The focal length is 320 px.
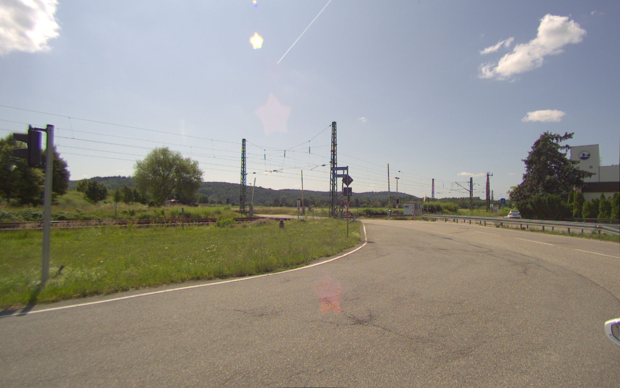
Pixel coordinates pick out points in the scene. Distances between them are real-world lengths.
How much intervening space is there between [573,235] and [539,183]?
19.3 meters

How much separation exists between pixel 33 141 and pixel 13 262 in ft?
14.6

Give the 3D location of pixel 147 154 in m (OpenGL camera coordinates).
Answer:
(-31.04, 7.59, -59.96)

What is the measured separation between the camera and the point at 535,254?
10.3m

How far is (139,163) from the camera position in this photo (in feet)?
195

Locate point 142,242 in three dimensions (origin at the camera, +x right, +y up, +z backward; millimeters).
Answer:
(-7090, -1866, -13311)

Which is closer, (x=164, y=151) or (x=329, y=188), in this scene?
(x=329, y=188)

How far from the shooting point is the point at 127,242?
14.0 metres

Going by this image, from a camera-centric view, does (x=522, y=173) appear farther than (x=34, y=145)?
Yes

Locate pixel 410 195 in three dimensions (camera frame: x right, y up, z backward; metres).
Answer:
(13.13, 0.07, -42.41)

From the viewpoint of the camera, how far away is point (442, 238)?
49.1 feet

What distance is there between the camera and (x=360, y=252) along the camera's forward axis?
10296 millimetres

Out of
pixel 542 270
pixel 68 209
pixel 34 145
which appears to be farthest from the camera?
pixel 68 209

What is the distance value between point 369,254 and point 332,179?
89.4ft

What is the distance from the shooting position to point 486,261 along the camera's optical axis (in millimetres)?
8893

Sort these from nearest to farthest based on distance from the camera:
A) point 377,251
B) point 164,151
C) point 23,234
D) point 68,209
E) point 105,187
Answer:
point 377,251
point 23,234
point 68,209
point 164,151
point 105,187

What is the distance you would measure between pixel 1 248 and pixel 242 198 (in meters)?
36.4

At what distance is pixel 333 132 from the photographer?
122 ft

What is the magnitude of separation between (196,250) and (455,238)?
1168 cm

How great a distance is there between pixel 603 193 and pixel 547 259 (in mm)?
34862

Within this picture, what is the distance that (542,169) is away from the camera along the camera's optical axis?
35381 mm

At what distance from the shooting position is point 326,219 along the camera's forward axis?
30.9 metres

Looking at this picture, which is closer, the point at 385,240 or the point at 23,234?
the point at 385,240
